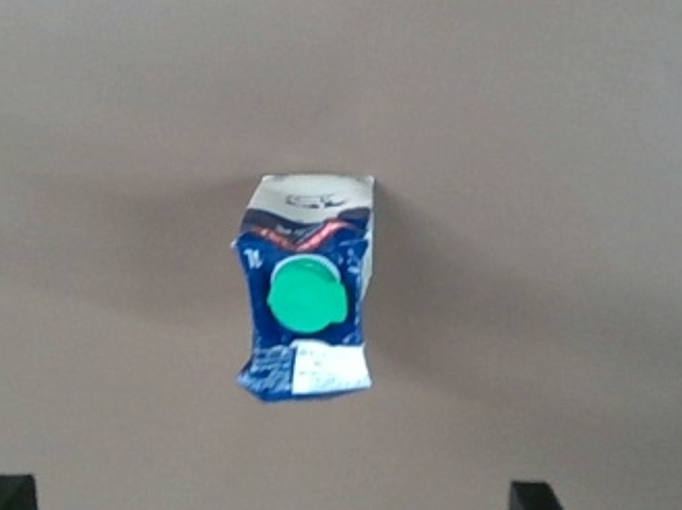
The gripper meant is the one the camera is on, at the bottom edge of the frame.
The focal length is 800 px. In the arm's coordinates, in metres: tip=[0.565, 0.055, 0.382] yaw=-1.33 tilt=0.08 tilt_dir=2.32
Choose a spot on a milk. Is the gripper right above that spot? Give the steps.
Milk: at (311, 292)
Where the gripper would land: (333, 281)
Offset right in the picture ≈ -0.010 m
Offset up in the picture ≈ -0.005 m
Picture right, in the arm's axes = (cos(yaw), sin(yaw)) = (cos(-1.33), sin(-1.33)) = (0.238, -0.971)
Picture up, in the arm's axes = (-sin(yaw), cos(yaw)) = (0.971, 0.238)
Move = offset right * picture right + offset up * picture up = -0.010 * (0.238, -0.971) + (-0.005) * (0.971, 0.238) = (-0.007, 0.009) m
New position = tip + move = (0.565, 0.055) + (-0.007, 0.009) = (0.558, 0.064) m
Distance to move = sqrt((-0.007)^2 + 0.009^2) = 0.011 m
Lined up (within 0.02 m)? 0.011 < 0.02, so yes
